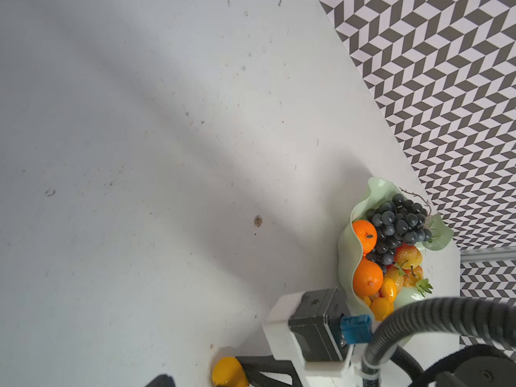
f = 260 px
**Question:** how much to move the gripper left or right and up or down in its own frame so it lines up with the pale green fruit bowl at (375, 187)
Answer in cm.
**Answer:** Right 12.4 centimetres, down 3.6 centimetres.

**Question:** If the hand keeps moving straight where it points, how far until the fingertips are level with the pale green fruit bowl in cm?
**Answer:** 30.6 centimetres.

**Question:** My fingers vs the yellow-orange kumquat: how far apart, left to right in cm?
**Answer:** Left 5.4 centimetres.

